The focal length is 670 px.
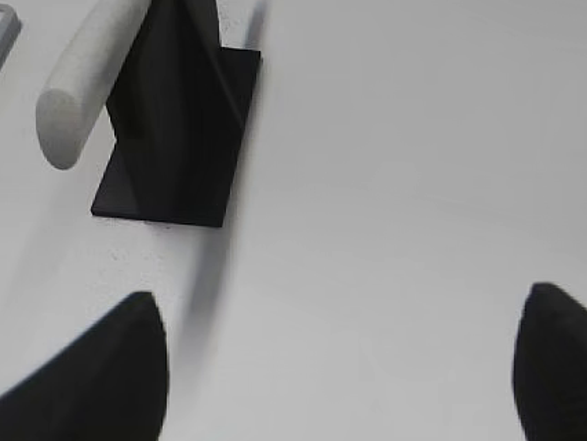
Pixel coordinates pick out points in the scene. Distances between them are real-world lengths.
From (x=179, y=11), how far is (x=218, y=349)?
0.18m

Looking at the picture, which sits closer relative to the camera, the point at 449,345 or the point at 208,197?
the point at 449,345

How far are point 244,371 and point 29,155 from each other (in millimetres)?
205

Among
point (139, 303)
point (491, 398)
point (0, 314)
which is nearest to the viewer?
point (139, 303)

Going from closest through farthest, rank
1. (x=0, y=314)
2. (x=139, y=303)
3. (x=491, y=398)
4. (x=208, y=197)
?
(x=139, y=303) < (x=491, y=398) < (x=0, y=314) < (x=208, y=197)

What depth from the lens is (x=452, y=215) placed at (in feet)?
1.36

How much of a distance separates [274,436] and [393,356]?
0.07 metres

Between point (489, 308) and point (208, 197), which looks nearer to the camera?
point (489, 308)

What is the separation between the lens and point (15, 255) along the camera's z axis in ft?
1.32

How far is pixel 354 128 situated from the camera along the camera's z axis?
18.00 inches

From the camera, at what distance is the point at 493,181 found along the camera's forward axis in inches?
16.93

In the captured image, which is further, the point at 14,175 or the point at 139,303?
the point at 14,175

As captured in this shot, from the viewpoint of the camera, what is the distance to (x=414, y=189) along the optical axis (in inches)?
16.82

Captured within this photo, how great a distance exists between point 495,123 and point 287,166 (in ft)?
0.49

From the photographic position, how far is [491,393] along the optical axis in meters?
0.35

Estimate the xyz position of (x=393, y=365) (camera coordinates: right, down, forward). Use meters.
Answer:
(0.053, 0.077, 0.358)

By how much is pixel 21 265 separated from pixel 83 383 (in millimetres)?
332

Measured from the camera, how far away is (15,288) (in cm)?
38.9

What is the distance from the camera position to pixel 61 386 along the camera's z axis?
0.294 ft

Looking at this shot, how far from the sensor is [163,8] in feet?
1.12

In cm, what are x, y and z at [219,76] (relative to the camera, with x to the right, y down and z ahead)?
(-4.5, -8.8, 41.5)

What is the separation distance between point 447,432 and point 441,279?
0.290 ft

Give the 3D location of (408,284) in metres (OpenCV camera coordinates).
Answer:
(0.066, 0.037, 0.387)
